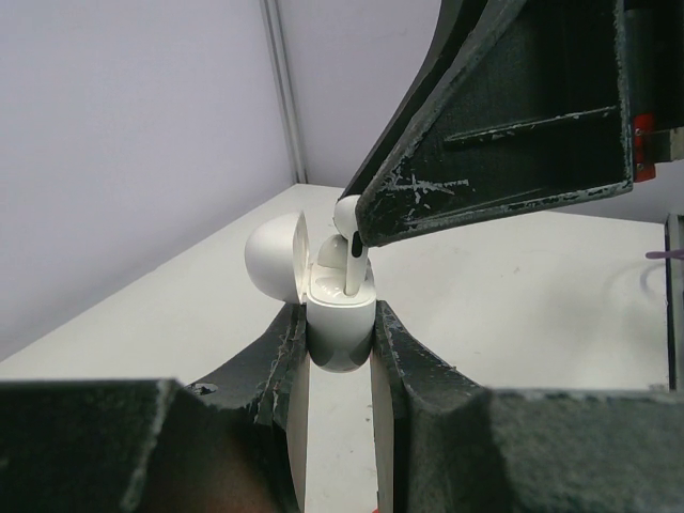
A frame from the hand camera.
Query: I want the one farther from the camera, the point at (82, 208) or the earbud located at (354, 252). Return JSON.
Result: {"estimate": "point at (82, 208)"}
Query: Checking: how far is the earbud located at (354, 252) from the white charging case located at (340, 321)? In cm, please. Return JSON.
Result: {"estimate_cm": 2.1}
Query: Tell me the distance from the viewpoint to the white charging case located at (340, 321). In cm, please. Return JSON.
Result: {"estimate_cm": 11.6}
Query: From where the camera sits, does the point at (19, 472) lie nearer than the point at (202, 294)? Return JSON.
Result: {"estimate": true}
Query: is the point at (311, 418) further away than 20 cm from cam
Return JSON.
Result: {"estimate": true}
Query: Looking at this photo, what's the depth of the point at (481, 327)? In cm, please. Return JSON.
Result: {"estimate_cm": 48.0}
